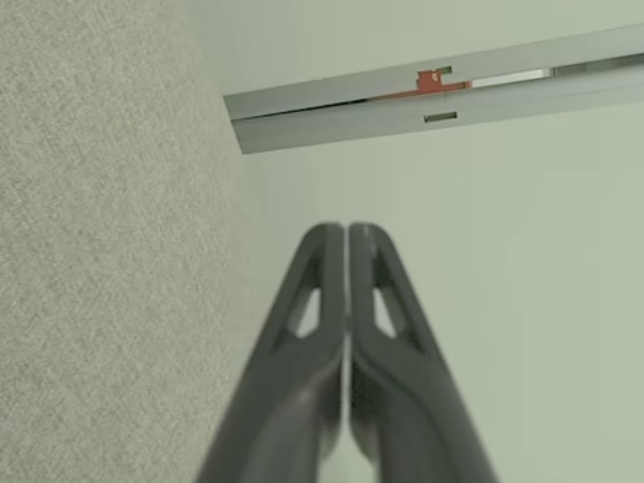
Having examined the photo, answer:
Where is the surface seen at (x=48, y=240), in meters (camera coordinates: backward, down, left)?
(-0.236, -0.001, 0.091)

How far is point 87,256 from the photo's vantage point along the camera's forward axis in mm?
257

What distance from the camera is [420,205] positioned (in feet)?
2.676

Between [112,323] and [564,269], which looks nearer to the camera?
[112,323]

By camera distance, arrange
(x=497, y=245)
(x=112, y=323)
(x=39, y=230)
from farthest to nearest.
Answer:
(x=497, y=245) > (x=112, y=323) > (x=39, y=230)

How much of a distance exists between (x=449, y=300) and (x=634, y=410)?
0.316 metres

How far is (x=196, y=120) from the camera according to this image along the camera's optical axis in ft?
1.242

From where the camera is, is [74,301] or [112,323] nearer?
[74,301]

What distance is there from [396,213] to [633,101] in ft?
0.917

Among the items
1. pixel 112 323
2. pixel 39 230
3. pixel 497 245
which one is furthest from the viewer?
pixel 497 245

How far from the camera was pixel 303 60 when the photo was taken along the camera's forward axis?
731 mm

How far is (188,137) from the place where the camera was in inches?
14.24

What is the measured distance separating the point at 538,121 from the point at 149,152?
0.536m

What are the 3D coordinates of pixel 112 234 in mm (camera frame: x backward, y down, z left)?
(-277, -3, 81)

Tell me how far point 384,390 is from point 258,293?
369 mm

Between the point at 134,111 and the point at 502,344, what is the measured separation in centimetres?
71.6

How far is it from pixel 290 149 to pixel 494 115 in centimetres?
22.7

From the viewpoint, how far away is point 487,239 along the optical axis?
0.832m

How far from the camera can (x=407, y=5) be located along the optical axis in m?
0.685

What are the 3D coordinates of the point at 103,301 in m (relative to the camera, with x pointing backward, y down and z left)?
(-0.266, 0.022, 0.081)

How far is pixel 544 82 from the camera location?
71.9 cm

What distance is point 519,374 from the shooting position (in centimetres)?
94.9

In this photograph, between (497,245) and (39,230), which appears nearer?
(39,230)
